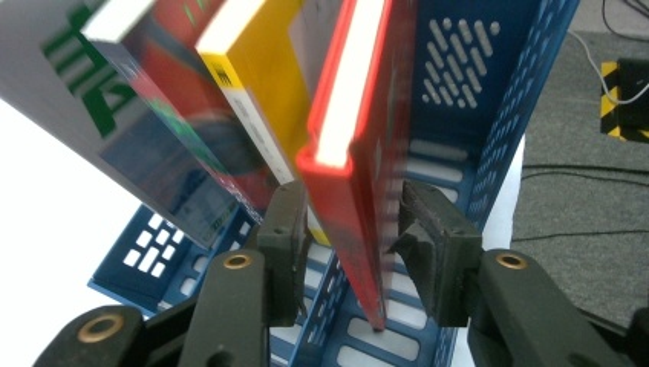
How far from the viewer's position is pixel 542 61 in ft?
0.445

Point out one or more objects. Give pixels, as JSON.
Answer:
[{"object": "red book", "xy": [355, 164]}]

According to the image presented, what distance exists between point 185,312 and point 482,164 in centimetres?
27.0

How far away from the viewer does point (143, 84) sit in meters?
0.124

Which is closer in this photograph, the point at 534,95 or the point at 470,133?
the point at 534,95

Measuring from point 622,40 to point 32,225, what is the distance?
67.57 inches

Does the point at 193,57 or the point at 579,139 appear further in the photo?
the point at 579,139

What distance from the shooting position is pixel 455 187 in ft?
1.052

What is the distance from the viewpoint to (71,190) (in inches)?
16.20

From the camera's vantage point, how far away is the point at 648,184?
0.924 m

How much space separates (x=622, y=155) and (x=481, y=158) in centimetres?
100.4

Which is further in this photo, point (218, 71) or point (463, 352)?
point (463, 352)

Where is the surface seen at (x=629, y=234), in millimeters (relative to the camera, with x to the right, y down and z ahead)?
(804, 134, 869)

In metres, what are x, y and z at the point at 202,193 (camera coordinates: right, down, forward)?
(-0.098, 0.008, 0.269)

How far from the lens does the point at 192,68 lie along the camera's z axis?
0.441ft

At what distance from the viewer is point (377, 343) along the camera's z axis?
0.268 metres

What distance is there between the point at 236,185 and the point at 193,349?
0.144 m

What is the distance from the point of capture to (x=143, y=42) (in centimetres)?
11.3
